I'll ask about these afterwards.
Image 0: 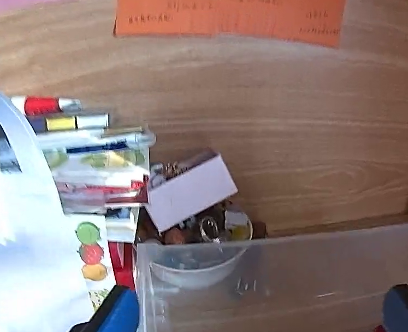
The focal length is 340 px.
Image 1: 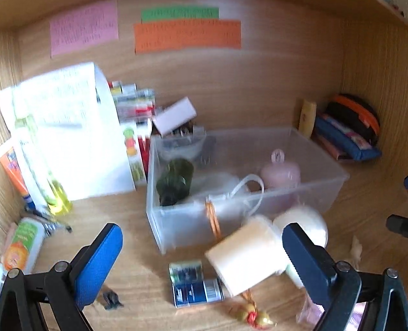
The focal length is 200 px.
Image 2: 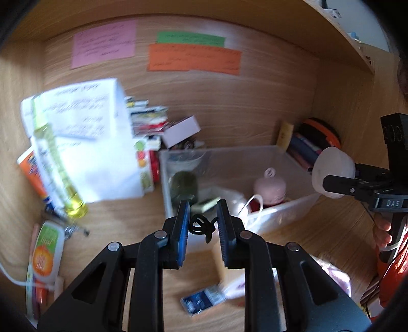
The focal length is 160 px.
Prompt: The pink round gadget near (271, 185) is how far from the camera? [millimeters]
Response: The camera is 249 mm from the pink round gadget near (271, 185).

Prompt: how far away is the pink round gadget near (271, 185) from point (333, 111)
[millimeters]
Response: My estimate is 379 mm.

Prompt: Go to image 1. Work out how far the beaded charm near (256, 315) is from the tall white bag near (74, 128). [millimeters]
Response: 322 mm or so.

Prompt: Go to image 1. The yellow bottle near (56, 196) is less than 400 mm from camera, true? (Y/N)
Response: Y

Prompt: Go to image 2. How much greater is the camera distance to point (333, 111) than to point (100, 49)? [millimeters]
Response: Depth difference is 152 mm.

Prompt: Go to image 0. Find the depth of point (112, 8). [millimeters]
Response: Point (112, 8) sits about 257 mm away.

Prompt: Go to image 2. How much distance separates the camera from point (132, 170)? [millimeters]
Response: Maybe 243 mm.

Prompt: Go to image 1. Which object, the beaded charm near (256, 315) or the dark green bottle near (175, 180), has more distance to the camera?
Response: Farther: the dark green bottle

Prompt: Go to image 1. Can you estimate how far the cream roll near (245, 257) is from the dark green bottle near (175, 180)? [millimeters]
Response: Straight line: 120 mm.

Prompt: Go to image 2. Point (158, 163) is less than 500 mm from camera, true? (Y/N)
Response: Y

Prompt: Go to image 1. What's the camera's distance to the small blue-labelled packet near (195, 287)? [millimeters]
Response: Roughly 174 mm.

